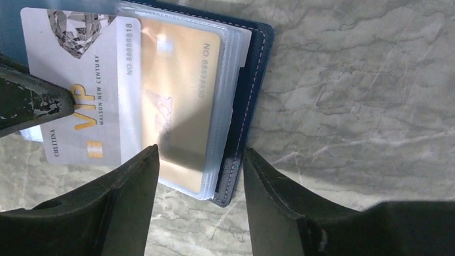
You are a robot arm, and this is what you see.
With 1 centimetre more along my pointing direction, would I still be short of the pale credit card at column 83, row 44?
yes
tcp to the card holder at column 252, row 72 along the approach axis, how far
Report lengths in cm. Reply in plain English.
Only counting the approach direction, the card holder is forward of the fingertip plane by 1.8 centimetres.
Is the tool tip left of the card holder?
yes
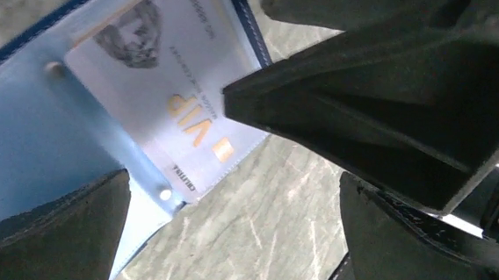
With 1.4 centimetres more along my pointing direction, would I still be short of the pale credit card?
yes
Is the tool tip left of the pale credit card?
no
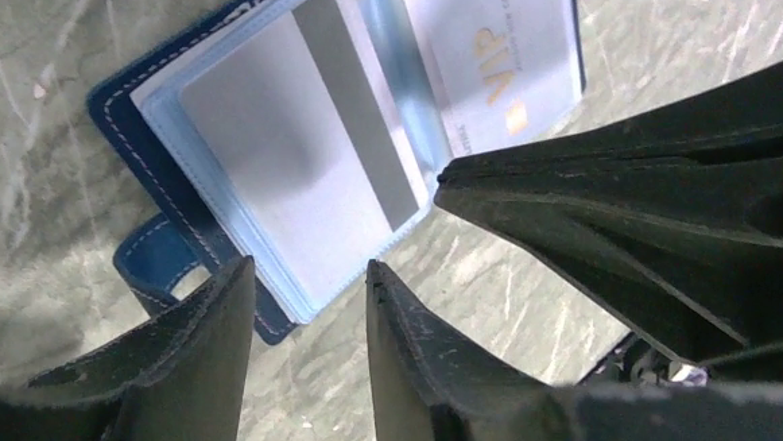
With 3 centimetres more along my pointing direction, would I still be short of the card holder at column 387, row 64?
yes
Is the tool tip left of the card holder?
yes
